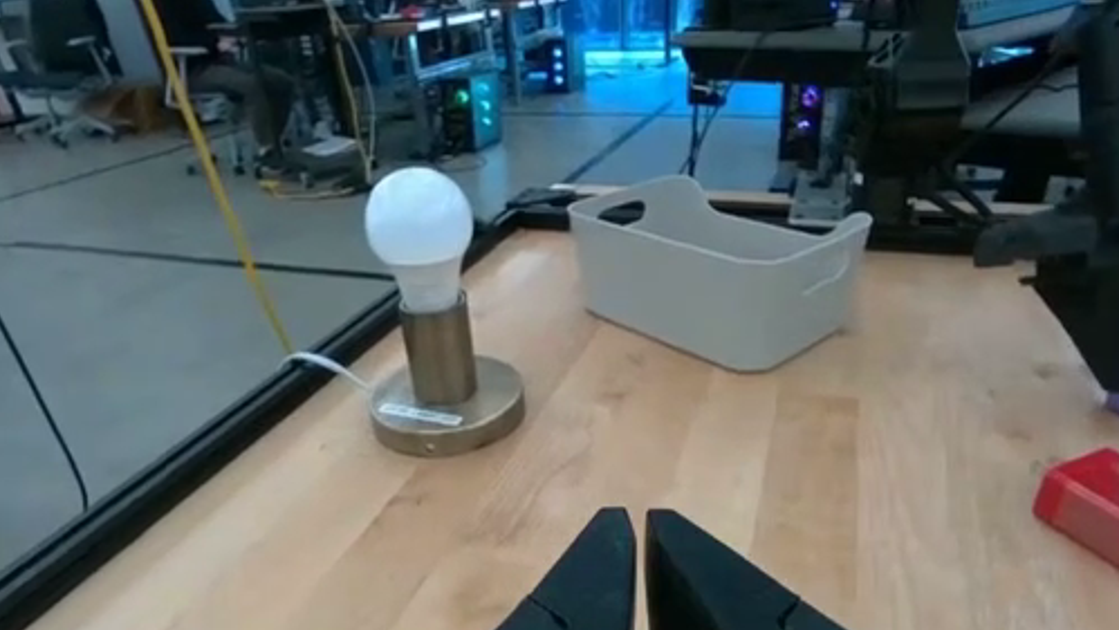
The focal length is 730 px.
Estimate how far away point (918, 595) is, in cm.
32.3
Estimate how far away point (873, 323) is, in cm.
55.6
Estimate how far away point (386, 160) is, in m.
4.332
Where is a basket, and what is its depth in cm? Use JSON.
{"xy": [727, 285], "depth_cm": 47.2}
